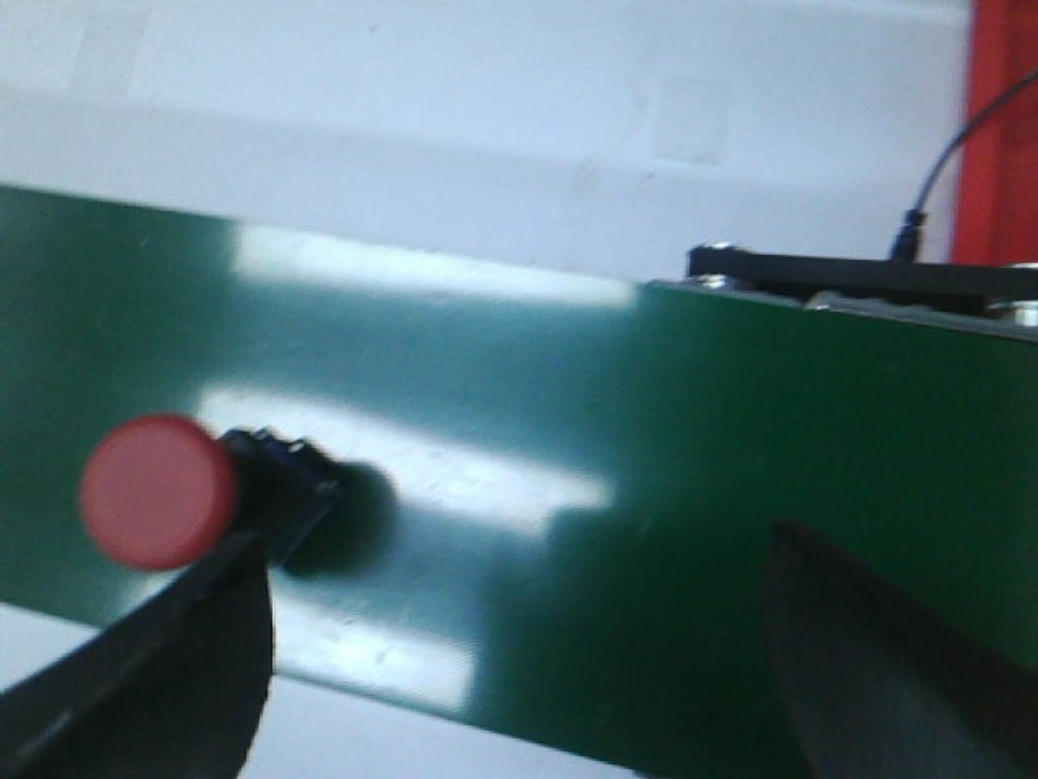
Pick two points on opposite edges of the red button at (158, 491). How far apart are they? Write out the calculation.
True size ≈ 3.1 cm
Edges: (102, 548), (212, 438)
Apparent size = √((212 − 102)² + (548 − 438)²) = 156 px
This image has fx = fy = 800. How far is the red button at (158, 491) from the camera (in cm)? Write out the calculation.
Distance from the camera = focal length × true size / apparent size = 800 × 3.1 / 156 = 15.9 cm
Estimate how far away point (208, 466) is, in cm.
16.7
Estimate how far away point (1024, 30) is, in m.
0.334
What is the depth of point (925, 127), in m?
0.331
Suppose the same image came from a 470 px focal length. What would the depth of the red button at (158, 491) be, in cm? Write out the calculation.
Distance from the camera = focal length × true size / apparent size = 470 × 3.1 / 156 = 9.3 cm
